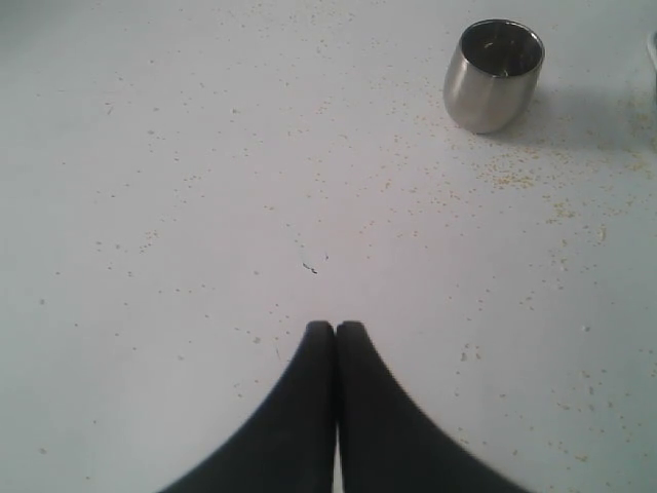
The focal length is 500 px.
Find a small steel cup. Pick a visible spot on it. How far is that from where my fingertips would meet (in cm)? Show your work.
Where the fingertips would meet: at (333, 358), depth ≈ 12.0 cm
Small steel cup: at (491, 77), depth ≈ 39.0 cm
Ahead = object depth - fingertip depth = 39.0 - 12.0 = 27.0 cm
Right of the fingertips ≈ 12.4 cm
Down from the fingertips ≈ -14.4 cm
Straight-line distance = √(ahead² + right² + down²) = √(27.0² + 12.4² + (-14.4)²) = 33.0 cm
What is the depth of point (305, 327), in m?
0.374
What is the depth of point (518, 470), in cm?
32.4
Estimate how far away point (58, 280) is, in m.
0.399
